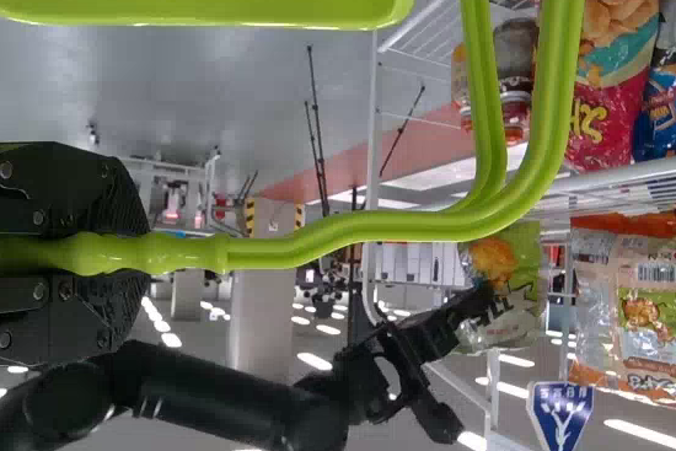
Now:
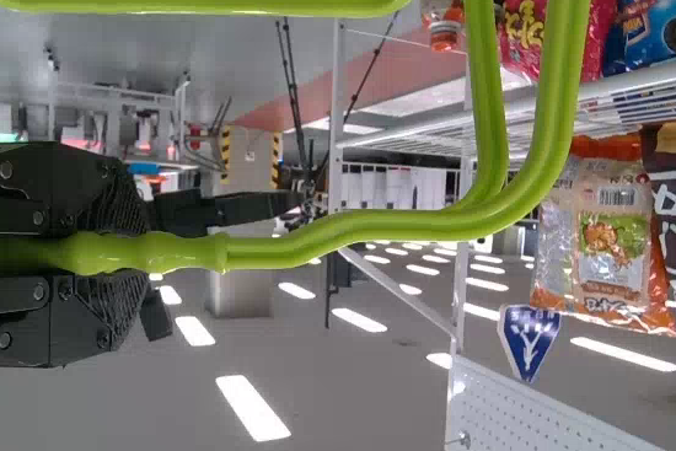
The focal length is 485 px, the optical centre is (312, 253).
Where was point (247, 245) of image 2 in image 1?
moved
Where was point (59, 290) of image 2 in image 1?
on the gripper
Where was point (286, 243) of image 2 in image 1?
moved
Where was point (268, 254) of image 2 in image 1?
moved
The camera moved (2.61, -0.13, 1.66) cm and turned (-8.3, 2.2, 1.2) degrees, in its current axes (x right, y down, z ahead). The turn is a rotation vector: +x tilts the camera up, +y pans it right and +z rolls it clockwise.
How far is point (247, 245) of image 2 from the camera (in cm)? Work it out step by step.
In image 1: it moved, so can't triangulate
Depth by eye: about 15.3 cm
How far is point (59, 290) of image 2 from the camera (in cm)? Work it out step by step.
In image 1: it moves with the camera, so can't triangulate
Depth by eye: about 14.5 cm
